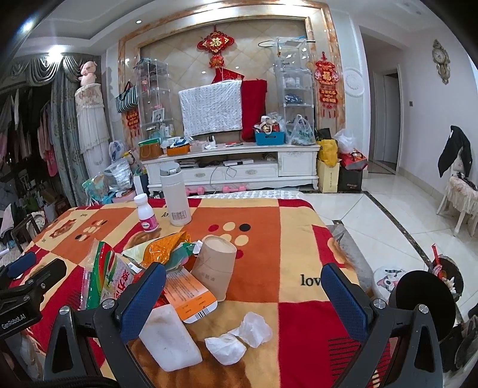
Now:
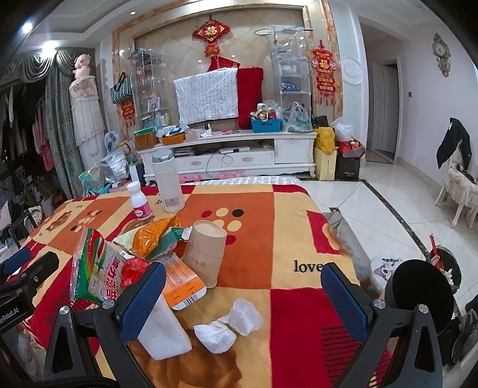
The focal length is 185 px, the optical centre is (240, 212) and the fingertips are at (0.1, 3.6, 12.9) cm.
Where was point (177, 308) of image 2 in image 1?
[189, 321]
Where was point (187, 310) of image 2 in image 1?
[198, 323]
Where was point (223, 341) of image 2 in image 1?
[234, 353]
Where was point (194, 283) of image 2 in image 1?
[205, 297]
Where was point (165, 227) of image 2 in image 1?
[176, 242]
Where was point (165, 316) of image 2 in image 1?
[176, 329]
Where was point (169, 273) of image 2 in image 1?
[179, 287]
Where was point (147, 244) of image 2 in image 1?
[158, 258]
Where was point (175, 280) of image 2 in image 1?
[186, 294]
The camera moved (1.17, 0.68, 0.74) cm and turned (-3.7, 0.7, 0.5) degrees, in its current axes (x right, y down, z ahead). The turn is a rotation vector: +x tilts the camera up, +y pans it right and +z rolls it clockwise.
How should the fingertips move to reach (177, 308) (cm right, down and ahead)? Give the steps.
Same point in image 1: (189, 321)
Lens distortion: too large to triangulate
Depth: about 20.2 cm
Right of the camera: about -8.0 cm
Down from the camera: about 12.2 cm
From the fingertips = (right, down, depth) - fingertips = (-8.0, 12.2, 20.2) - (0.1, 3.6, 12.9) = (-8.1, 8.6, 7.3) cm
Would the fingertips close on that exact spot? no
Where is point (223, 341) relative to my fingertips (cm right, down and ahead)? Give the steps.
Same point in image 1: (234, 353)
Lens distortion: too large to triangulate
Depth: about 18.4 cm
Right of the camera: about -2.0 cm
Down from the camera: about 15.8 cm
From the fingertips = (right, down, depth) - fingertips = (-2.0, 15.8, 18.4) - (0.1, 3.6, 12.9) = (-2.1, 12.2, 5.5) cm
Would the fingertips close on that exact spot? no
